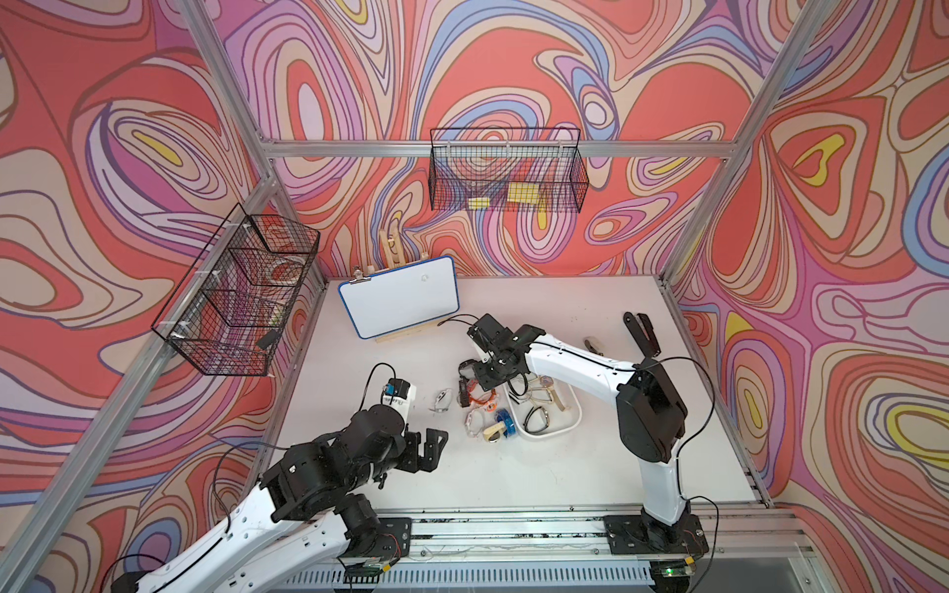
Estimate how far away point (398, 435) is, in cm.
49.8
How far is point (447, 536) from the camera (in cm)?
76.6
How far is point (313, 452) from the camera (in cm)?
48.3
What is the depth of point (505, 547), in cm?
74.1
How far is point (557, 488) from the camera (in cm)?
82.1
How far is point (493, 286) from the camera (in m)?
1.26
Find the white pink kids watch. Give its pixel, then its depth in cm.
(473, 421), 90.5 cm
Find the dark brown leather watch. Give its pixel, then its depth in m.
(463, 393), 0.906 m
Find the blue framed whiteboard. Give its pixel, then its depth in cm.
(398, 298), 91.2 cm
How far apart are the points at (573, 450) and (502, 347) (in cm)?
38.5
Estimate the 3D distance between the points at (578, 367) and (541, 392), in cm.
38.3
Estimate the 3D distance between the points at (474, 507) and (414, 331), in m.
0.49
